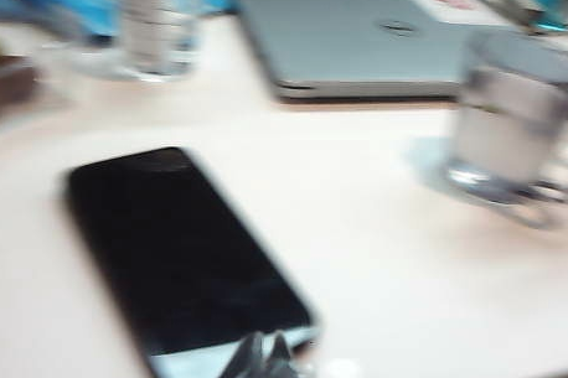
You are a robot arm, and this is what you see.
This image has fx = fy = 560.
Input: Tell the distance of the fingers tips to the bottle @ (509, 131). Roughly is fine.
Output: approx. 306 millimetres
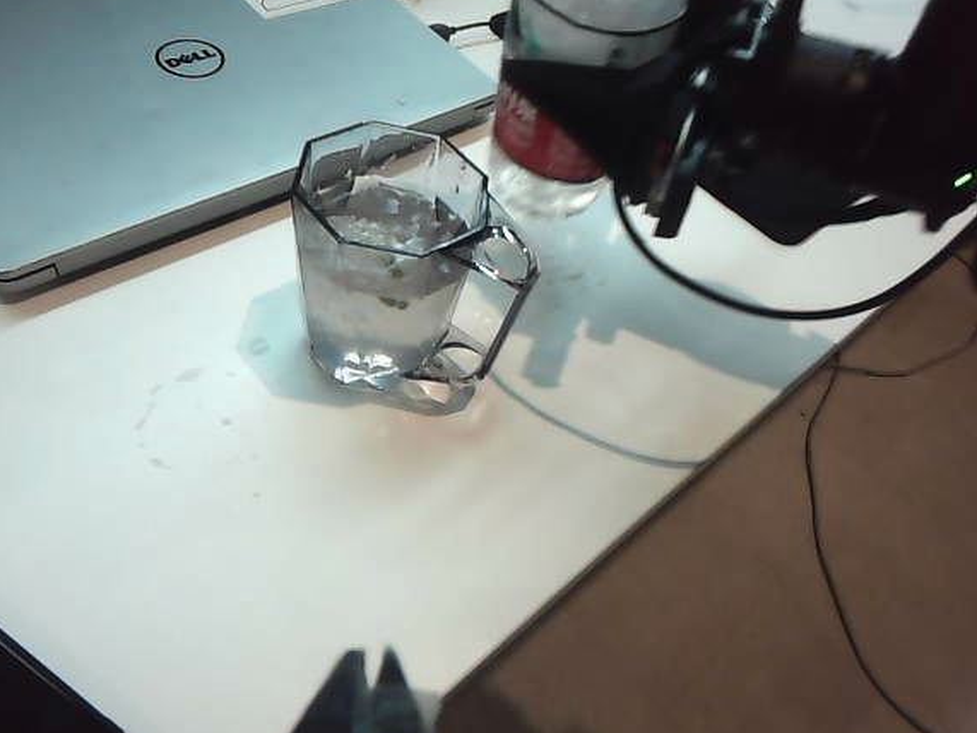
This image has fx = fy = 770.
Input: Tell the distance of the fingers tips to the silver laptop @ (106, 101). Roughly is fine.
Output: approx. 428 millimetres
